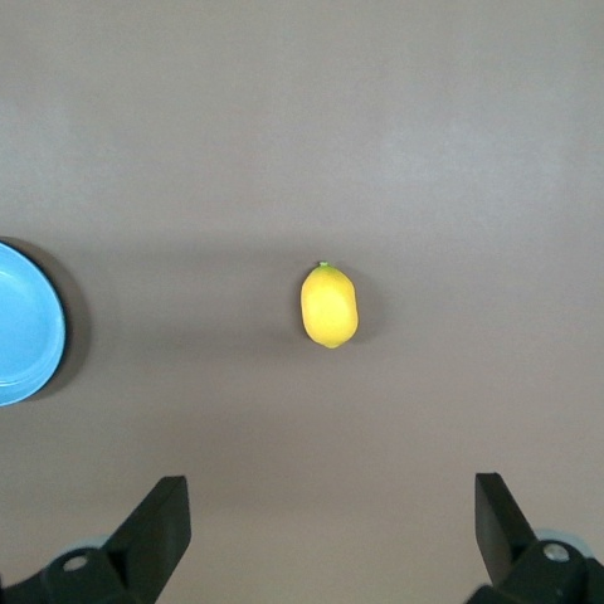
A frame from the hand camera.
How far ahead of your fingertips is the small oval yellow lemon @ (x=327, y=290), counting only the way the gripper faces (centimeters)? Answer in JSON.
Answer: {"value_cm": 34.2}
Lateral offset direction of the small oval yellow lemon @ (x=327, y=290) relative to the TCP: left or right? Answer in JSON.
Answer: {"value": "left"}
